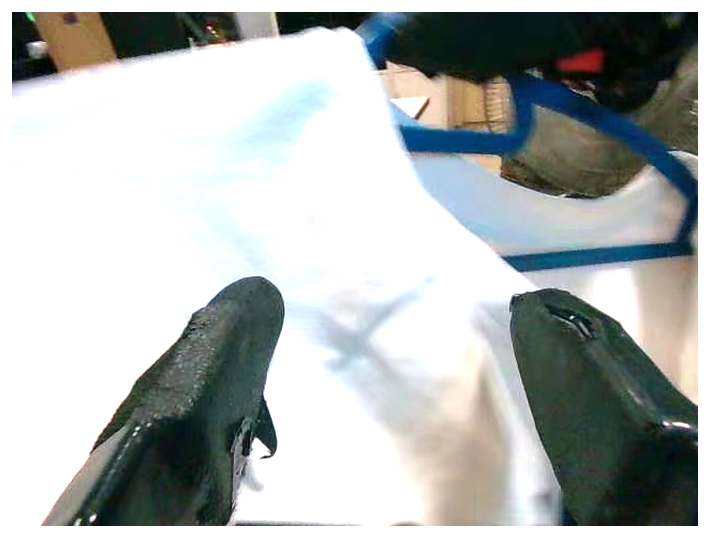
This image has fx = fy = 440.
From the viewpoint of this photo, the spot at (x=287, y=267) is 11.1 cm away.
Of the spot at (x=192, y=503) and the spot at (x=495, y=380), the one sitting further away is the spot at (x=495, y=380).
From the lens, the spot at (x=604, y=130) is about 17.1 cm away.
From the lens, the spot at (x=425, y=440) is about 12.0 cm away.
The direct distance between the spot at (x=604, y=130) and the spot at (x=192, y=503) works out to 18.5 cm.
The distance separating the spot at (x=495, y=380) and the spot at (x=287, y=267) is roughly 6.1 cm.
